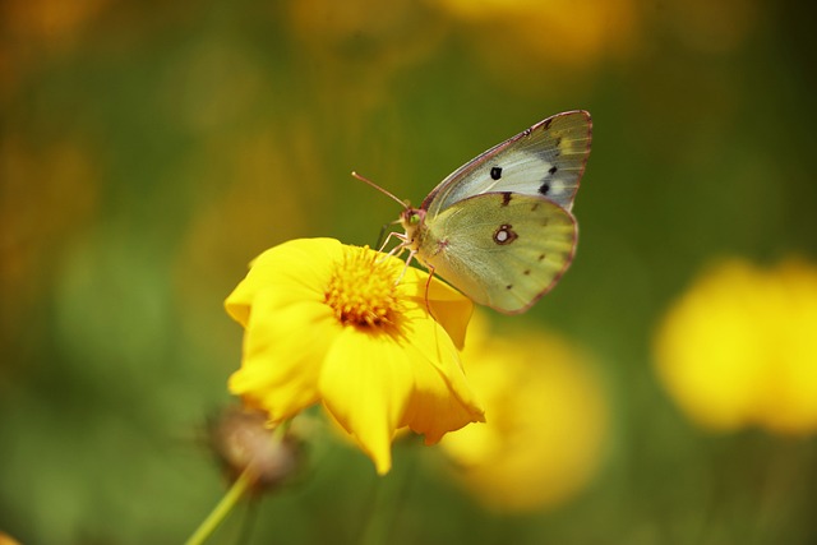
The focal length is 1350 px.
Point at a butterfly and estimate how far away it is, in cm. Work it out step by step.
Location: (506, 215)
Endpoints: (444, 278), (590, 118)
Span in pixels = √((590 - 444)² + (278 - 118)²) = 217 px
True span ≈ 3.0 cm
Depth = focal length × true span / span in pixels = 1350 × 3.0 / 217 = 18.7 cm
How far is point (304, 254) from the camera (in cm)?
17.7
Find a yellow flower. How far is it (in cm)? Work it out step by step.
Location: (351, 343)
Endpoints: (236, 287), (481, 410)
Span in pixels = √((481 - 236)² + (410 - 287)²) = 274 px
True span ≈ 3.3 cm
Depth = focal length × true span / span in pixels = 1350 × 3.3 / 274 = 16.3 cm
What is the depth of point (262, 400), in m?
0.152
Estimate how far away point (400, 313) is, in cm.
17.7
